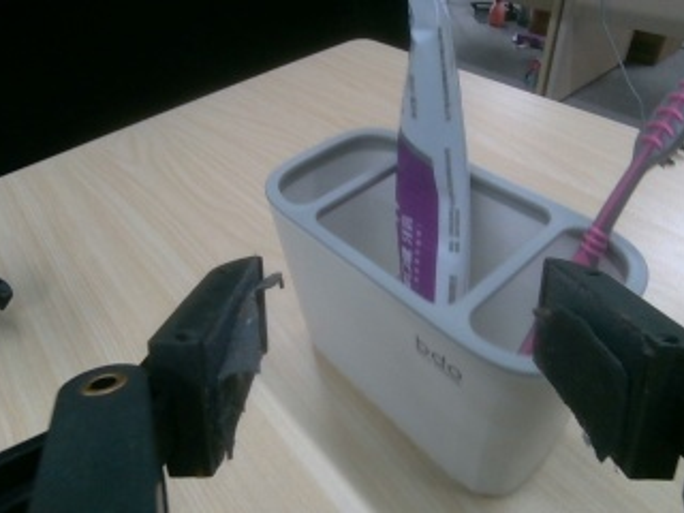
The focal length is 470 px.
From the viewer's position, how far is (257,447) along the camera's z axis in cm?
23.8

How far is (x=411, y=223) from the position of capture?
207 mm

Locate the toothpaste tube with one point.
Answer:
[430,161]

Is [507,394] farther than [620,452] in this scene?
Yes

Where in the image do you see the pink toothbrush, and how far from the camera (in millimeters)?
[644,161], 145 millimeters

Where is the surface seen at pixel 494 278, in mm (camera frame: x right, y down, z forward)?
(52, 8, 155)

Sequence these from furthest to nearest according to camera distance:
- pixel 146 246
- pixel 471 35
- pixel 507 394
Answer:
1. pixel 471 35
2. pixel 146 246
3. pixel 507 394

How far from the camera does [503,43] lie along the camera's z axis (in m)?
1.99

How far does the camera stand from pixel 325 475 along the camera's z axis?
0.738ft

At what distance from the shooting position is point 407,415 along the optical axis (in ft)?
0.69

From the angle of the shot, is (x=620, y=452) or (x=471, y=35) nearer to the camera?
(x=620, y=452)

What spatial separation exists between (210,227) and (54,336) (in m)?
0.13

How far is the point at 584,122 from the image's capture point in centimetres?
42.7

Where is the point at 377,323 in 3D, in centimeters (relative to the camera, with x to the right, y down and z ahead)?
(1.4, 2.6, 17.9)

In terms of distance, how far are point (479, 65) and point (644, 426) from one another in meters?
2.03

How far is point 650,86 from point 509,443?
1.93m

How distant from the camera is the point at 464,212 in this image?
19.4 centimetres

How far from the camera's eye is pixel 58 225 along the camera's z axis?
0.39 m

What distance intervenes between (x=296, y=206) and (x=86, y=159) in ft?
1.20
